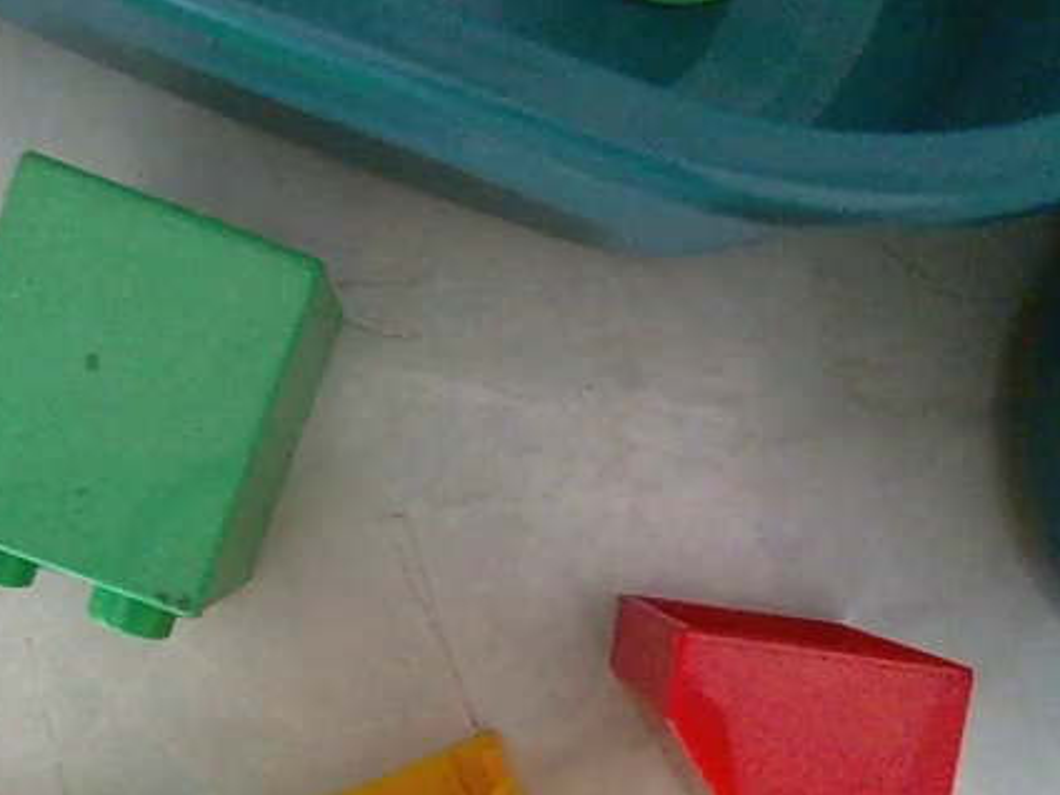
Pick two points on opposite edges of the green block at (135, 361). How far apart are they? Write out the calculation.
Actual size ≈ 3.8 cm
Edge pixels: (60, 570), (191, 211)
Apparent size = sqrt((191 - 60)^2 + (570 - 211)^2) = 382 px
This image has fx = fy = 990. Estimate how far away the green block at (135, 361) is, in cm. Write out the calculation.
Distance = focal length * actual size / apparent size = 990 * 3.8 / 382 = 9.8 cm
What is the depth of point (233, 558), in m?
0.109
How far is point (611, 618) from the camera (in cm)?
13.2
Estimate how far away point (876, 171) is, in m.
0.064
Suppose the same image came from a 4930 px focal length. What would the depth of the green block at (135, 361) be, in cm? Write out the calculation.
Distance = focal length * actual size / apparent size = 4930 * 3.8 / 382 = 49.0 cm
